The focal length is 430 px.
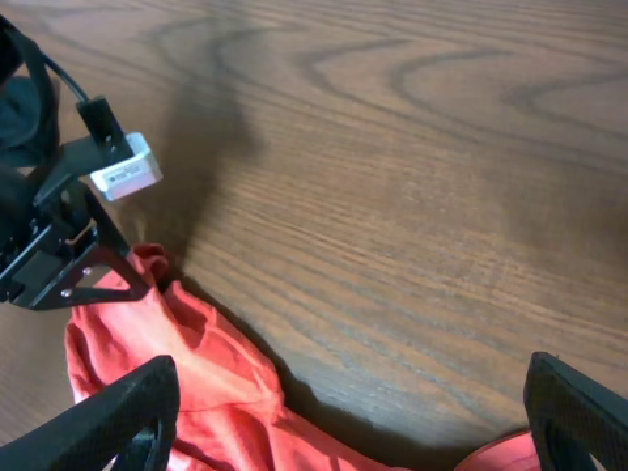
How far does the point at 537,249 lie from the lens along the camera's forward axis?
0.952 feet

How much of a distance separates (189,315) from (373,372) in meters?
0.156

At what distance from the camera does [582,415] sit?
6.9 centimetres

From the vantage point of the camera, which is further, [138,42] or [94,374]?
[138,42]

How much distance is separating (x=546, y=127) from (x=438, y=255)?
0.428ft

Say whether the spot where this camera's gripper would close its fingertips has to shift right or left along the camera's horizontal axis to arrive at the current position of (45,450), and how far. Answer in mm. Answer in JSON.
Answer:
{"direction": "left", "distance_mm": 44}

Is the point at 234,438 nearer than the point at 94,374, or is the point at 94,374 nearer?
the point at 234,438

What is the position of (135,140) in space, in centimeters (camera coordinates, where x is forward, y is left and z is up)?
(29.9, 12.1, 6.5)

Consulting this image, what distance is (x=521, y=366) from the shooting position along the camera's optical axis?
273 millimetres

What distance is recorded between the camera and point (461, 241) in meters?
0.310

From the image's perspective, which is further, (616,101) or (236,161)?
(236,161)

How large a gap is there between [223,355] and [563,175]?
28.7 cm

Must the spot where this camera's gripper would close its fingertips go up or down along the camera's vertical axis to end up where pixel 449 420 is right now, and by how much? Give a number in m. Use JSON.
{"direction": "down", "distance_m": 0.090}

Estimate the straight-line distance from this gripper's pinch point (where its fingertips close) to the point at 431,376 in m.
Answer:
0.219

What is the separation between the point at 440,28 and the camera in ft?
1.210

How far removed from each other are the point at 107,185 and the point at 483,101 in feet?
0.953

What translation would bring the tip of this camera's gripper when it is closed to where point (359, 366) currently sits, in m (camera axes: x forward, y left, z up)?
(0.214, -0.026, -0.062)

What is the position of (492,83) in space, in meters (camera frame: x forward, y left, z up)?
(0.338, -0.148, 0.126)

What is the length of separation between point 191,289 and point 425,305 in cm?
19.9

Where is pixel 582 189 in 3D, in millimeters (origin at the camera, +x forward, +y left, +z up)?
(291, -195, 34)

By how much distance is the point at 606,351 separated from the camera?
0.258 meters

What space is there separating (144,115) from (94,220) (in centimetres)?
15.7

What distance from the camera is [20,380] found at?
1.333ft

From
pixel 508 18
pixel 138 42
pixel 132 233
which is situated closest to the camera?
pixel 508 18

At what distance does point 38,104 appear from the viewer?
0.488 m

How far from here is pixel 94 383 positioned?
1.181 ft

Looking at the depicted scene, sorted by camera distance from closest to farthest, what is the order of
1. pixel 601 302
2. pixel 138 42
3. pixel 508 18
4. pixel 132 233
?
pixel 601 302 → pixel 508 18 → pixel 132 233 → pixel 138 42
